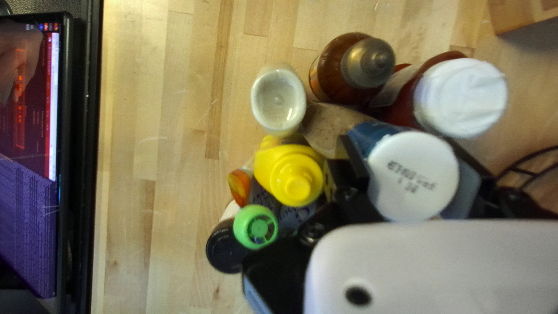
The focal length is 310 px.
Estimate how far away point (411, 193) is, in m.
0.141
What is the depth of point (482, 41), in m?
0.331
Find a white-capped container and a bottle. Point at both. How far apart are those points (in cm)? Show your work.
White-capped container: at (277, 94), depth ≈ 21.5 cm
Bottle: at (351, 69), depth ≈ 19.5 cm
Offset in the image plane ≈ 4.9 cm
Depth offset = 21.5 - 19.5 = 2.0 cm
Total distance = √(offset in the image plane² + depth offset²) = √(4.9² + 2.0²) = 5.3 cm
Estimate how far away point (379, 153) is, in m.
0.142
